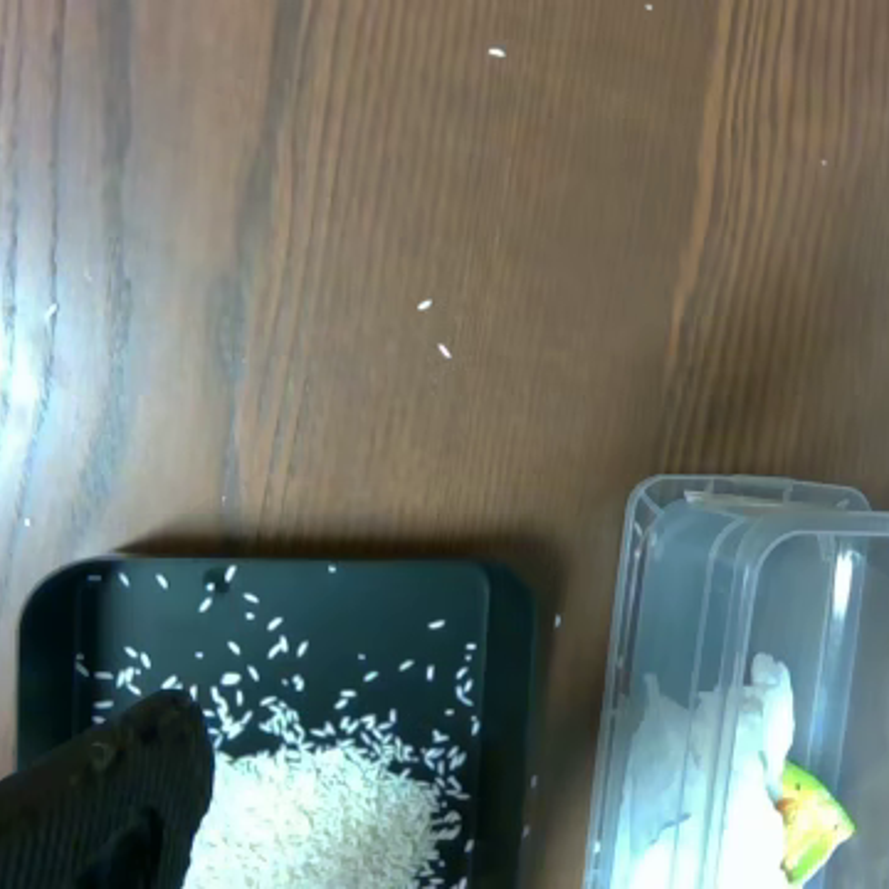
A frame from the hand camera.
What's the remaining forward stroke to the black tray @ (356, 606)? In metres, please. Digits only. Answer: 0.211
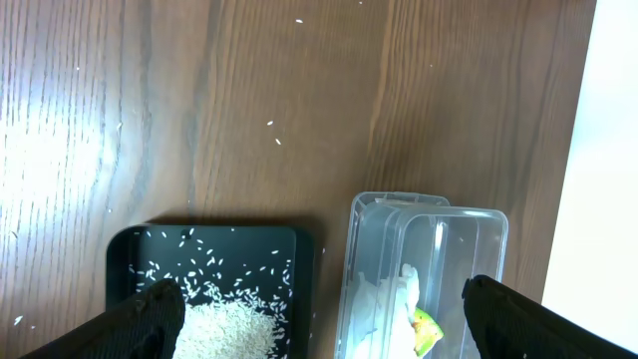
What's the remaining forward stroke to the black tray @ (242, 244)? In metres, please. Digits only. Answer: 0.211
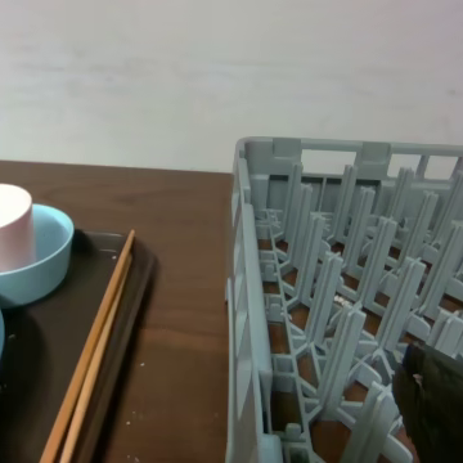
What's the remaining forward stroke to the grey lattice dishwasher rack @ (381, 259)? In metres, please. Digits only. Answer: 0.218
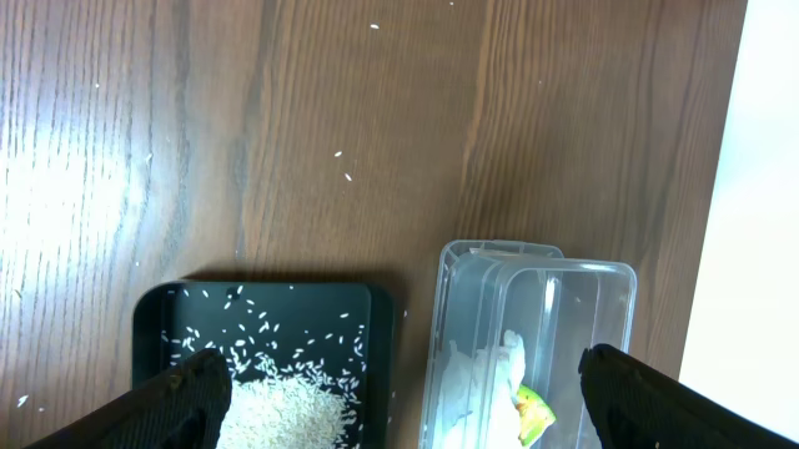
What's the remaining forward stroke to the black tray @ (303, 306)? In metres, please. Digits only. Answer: 0.211
